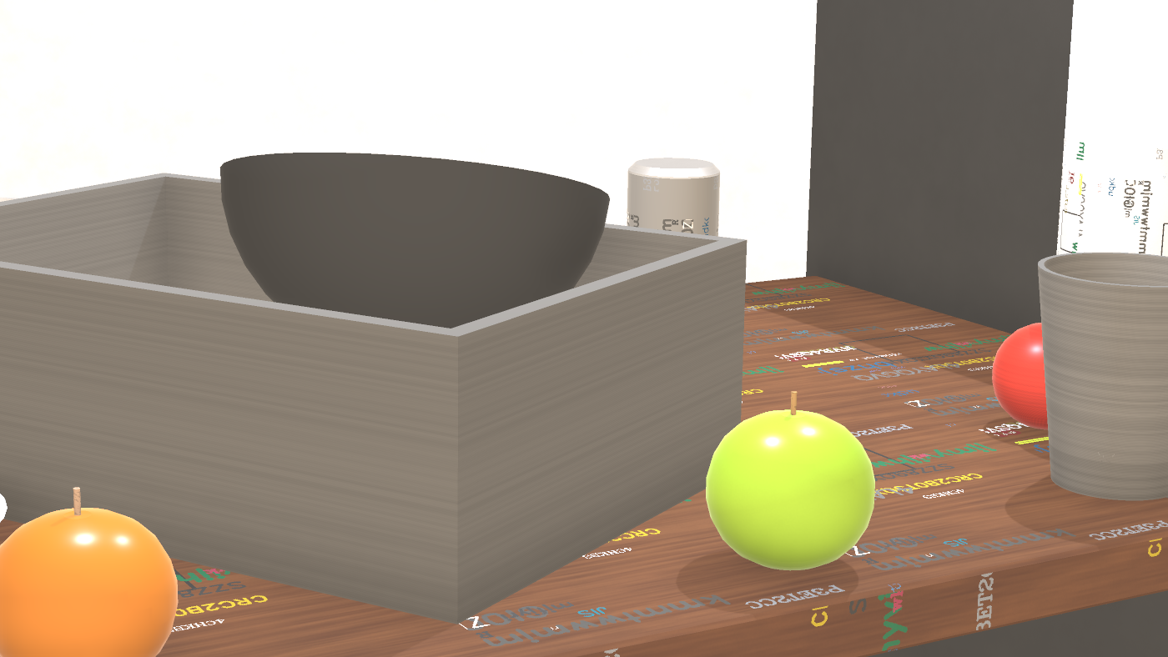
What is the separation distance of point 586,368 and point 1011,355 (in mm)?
321

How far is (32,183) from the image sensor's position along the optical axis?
3609 millimetres

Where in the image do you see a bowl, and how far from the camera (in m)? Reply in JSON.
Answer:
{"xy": [408, 233], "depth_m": 0.925}

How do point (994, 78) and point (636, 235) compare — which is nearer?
point (636, 235)

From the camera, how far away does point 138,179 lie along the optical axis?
1.196m

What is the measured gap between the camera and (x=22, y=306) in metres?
0.936

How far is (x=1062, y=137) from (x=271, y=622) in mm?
690

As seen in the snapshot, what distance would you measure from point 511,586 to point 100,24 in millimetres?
2863

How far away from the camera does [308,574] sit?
88.0 centimetres

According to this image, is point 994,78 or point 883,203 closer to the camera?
point 994,78

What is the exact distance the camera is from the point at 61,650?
2.434 ft

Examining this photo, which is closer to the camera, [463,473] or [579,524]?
[463,473]

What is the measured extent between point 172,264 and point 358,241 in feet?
1.059

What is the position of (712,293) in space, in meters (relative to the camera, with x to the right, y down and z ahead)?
(0.062, -0.017, 1.011)

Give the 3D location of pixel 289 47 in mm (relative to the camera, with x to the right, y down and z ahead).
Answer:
(-508, -485, 3583)

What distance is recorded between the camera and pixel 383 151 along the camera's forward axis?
11.917 feet

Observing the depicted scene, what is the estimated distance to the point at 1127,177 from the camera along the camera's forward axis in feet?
3.744

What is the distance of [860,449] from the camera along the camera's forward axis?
903 mm
